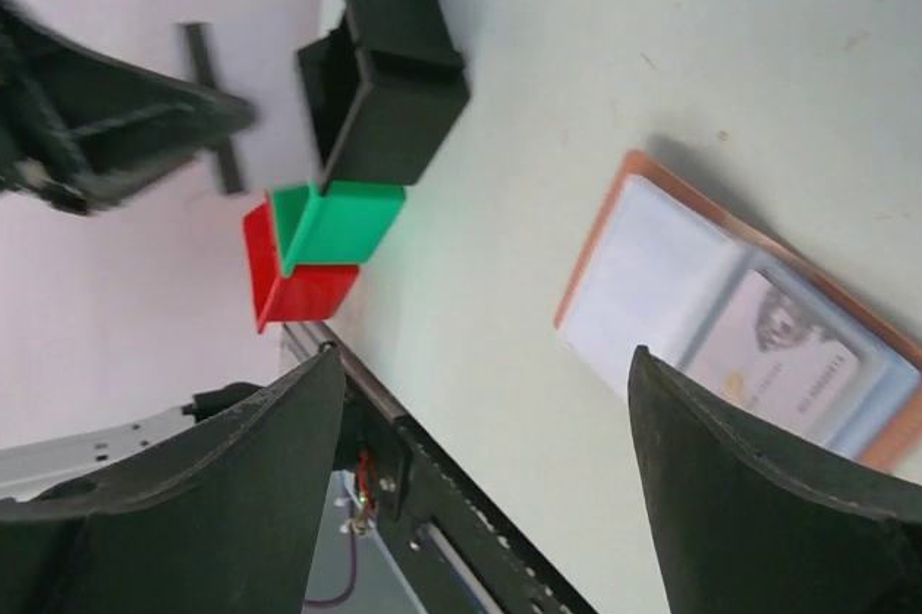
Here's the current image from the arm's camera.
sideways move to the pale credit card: 0.105 m right.
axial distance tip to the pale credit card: 0.042 m.
